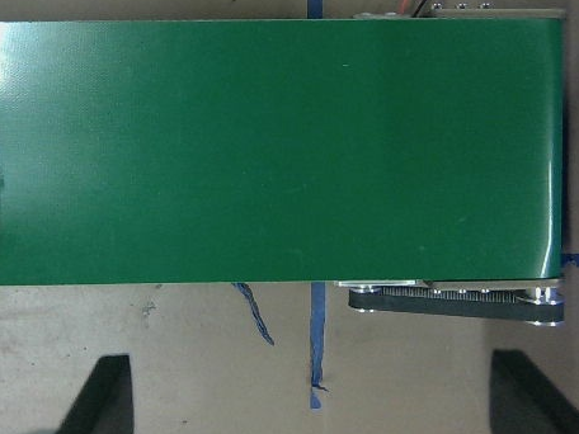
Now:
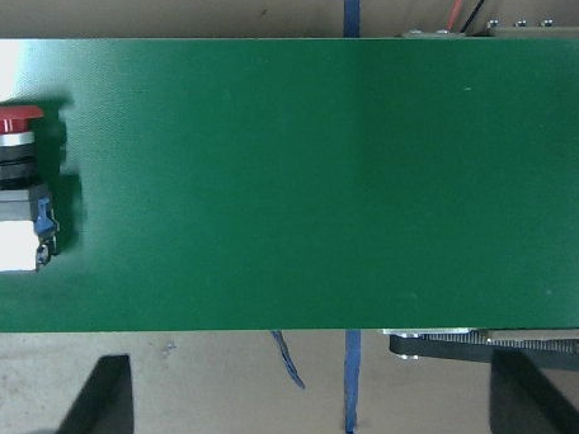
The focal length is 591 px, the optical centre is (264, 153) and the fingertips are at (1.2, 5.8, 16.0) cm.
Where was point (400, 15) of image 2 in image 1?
[359, 2]
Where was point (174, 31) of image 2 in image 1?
[151, 15]
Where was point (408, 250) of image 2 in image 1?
[358, 209]
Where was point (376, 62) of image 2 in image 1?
[327, 41]
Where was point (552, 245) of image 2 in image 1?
[492, 205]
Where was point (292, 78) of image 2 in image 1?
[252, 55]
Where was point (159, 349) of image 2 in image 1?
[140, 310]
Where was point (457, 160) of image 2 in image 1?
[403, 128]
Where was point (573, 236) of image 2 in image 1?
[510, 197]
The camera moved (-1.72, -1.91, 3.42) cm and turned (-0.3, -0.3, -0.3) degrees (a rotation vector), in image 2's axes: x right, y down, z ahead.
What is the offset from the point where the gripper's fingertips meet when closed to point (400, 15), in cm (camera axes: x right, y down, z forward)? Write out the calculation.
In image 1: (359, 2)
Lens distortion: small
Corrected for the turn = (359, 2) rotated by (0.3, 0.3, 0.3) degrees = (363, -1)
Shift in x = 363 - 400 = -37 px
Pixels from centre = 363 - 264 = 99 px
Depth = (focal length × move right - pixels from centre × move ahead) / shift = (591 × (-1.72) - 99 × 3.42) / (-37) = (-1016.52 - 338.58) / (-37) = -1355.1 / (-37) = 36.6 cm
Right of the camera = (x - centre x) × depth / focal length = (400 - 264) × 36.6 / 591 = 8.4 cm
Down from the camera = (y - centre y) × depth / focal length = (15 - 153) × 36.6 / 591 = -8.5 cm
From the fingertips = (right, down, depth) - fingertips = (8.4, -8.5, 36.6) - (1.2, 5.8, 16.0) = (7.2, -14.3, 20.6) cm
If I closed now, would that point be between the fingertips? no
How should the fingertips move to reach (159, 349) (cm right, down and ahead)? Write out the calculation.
In image 1: (140, 310)
Lens distortion: small
Corrected for the turn = (140, 310) rotated by (0.3, 0.3, 0.3) degrees = (143, 306)
Shift in y = 306 - 349 = -43 px
Pixels from centre = 306 - 153 = 153 px
Depth = (focal length × move down - pixels from centre × move ahead) / shift = (591 × (-1.91) - 153 × 3.42) / (-43) = (-1128.81 - 523.26) / (-43) = -1652.07 / (-43) = 38.4 cm
Right of the camera = (x - centre x) × depth / focal length = (159 - 264) × 38.4 / 591 = -6.8 cm
Down from the camera = (y - centre y) × depth / focal length = (349 - 153) × 38.4 / 591 = 12.7 cm
From the fingertips = (right, down, depth) - fingertips = (-6.8, 12.7, 38.4) - (1.2, 5.8, 16.0) = (-8.0, 6.9, 22.4) cm
If I closed now, would that point be between the fingertips? no
